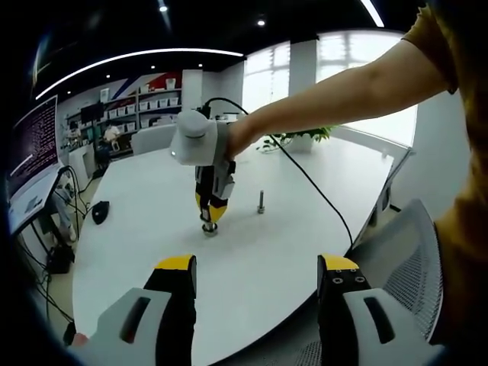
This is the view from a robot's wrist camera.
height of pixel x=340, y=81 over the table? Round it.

31 centimetres.

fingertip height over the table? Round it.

14 centimetres.

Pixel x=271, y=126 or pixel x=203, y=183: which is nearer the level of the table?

Pixel x=203, y=183.

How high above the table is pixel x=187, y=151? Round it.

19 centimetres.

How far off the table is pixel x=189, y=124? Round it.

23 centimetres.

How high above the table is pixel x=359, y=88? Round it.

31 centimetres.

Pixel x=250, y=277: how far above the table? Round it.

0 centimetres.

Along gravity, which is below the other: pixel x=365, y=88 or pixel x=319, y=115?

Pixel x=319, y=115.

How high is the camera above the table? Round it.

25 centimetres.

